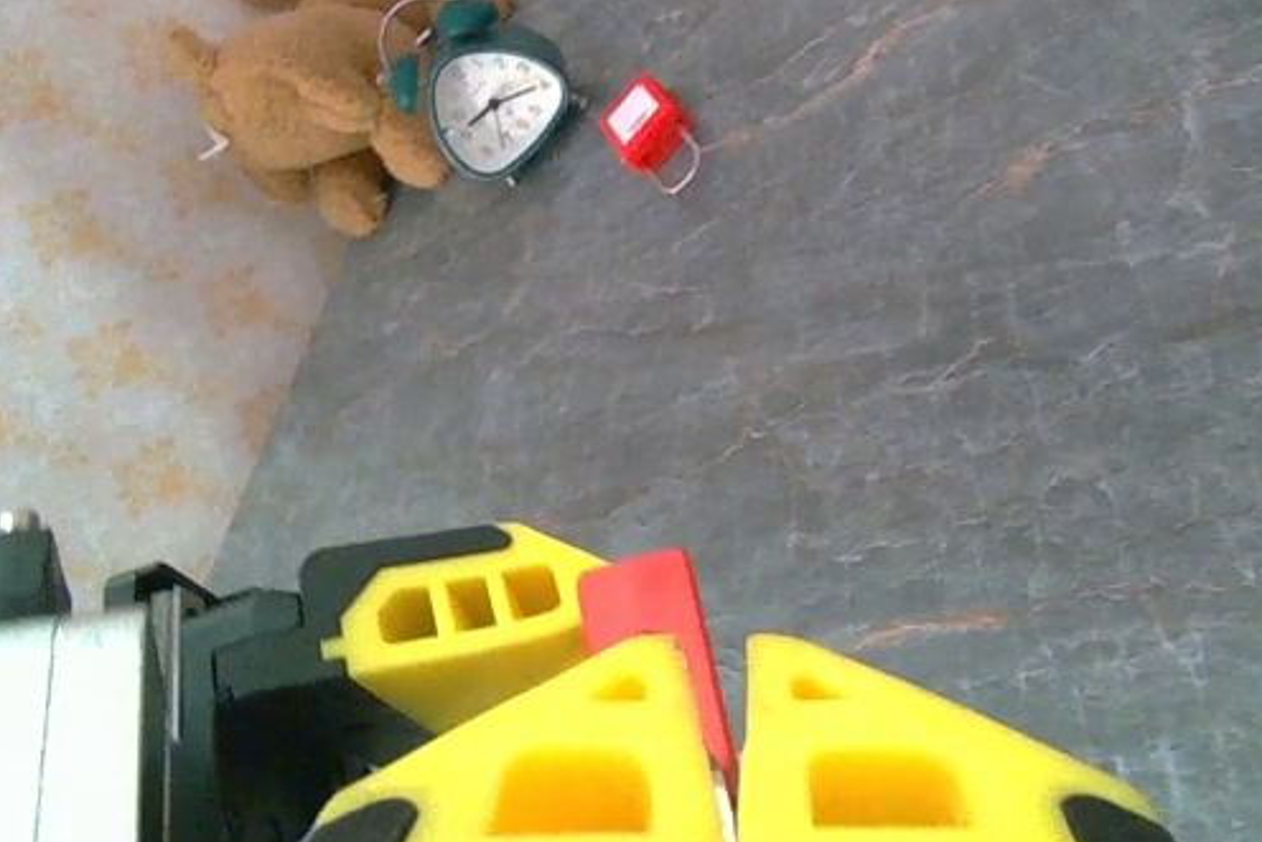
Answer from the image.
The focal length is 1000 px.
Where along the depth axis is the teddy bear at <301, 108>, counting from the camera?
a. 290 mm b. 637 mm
b
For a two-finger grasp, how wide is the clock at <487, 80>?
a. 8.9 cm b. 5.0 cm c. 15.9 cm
a
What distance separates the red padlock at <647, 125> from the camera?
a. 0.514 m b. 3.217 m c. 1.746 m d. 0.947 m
a
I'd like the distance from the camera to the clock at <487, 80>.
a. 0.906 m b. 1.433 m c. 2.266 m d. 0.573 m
d
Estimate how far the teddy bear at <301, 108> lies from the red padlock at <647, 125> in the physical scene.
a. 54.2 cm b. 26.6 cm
b
